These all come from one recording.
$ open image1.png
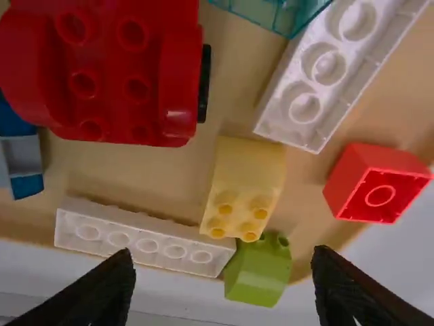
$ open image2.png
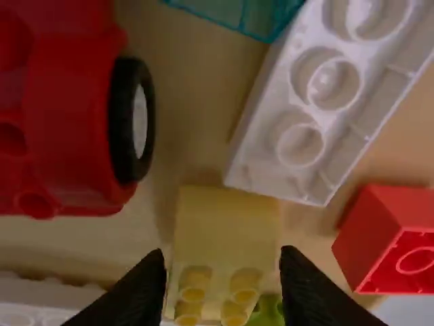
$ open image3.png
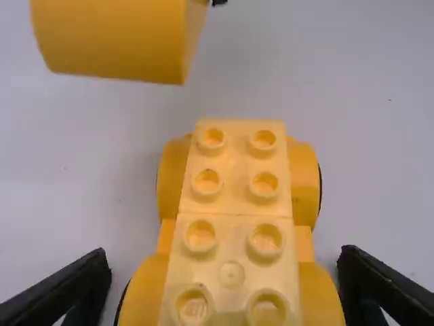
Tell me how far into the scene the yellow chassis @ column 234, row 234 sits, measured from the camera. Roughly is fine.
7 cm
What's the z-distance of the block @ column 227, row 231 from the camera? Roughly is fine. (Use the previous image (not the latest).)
8 cm
